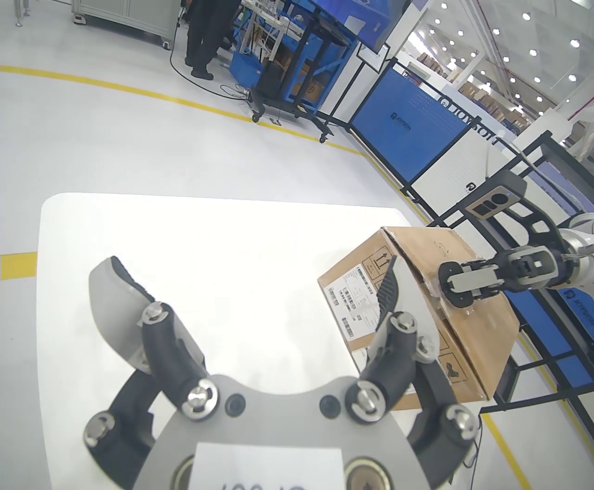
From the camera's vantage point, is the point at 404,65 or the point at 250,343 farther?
the point at 404,65

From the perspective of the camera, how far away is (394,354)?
6.8cm

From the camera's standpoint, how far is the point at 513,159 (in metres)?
0.719

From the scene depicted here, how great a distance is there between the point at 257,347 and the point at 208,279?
0.119 m

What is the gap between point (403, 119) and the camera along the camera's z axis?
307.4cm

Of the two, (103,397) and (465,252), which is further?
(465,252)

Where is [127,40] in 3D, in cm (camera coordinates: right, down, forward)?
(-159.0, -212.7, 205.3)

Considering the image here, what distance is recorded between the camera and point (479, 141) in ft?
8.010

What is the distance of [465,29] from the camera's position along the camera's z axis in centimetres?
331.3

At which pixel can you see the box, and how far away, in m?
(463, 333), 0.255 m

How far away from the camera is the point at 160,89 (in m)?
1.794

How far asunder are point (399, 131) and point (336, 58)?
1.317 meters

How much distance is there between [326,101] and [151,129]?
270.0cm

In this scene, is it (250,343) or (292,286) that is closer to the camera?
(250,343)

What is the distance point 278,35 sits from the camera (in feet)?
7.223

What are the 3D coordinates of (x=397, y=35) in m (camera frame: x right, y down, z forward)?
(1.458, -2.731, 2.627)

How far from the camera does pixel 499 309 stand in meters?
0.357

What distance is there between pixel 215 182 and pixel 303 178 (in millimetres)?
864
